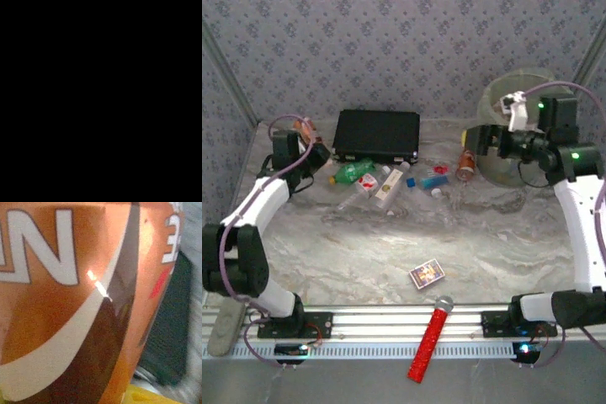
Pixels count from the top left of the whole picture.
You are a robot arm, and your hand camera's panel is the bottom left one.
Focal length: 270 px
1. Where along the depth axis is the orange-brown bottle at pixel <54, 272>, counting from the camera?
roughly 2.1 inches
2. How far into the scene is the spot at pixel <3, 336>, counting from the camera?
roughly 2.3 inches
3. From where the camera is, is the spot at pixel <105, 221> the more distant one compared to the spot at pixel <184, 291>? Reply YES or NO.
NO
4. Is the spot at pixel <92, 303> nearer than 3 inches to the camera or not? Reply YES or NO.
YES
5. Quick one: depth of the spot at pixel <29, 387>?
roughly 2.4 inches
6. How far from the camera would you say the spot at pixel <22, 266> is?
roughly 2.1 inches
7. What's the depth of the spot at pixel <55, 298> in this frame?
roughly 2.1 inches
